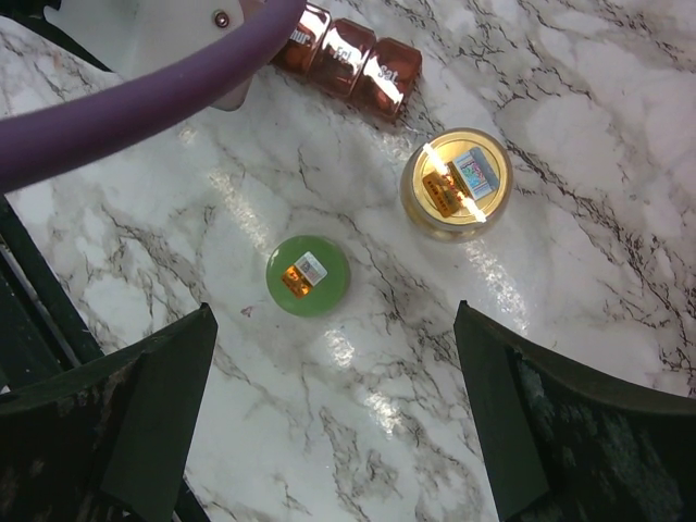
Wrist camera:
(1) At which pixel can you see the gold lid, and how far away, in centimeters?
Solution: [455, 183], 16.4 cm
(2) What is the depth value of the green cap in centimeters?
Solution: 25.6
(3) How far is the surface at [297, 157] away from the surface at [568, 461] in centimeters?
Solution: 23.4
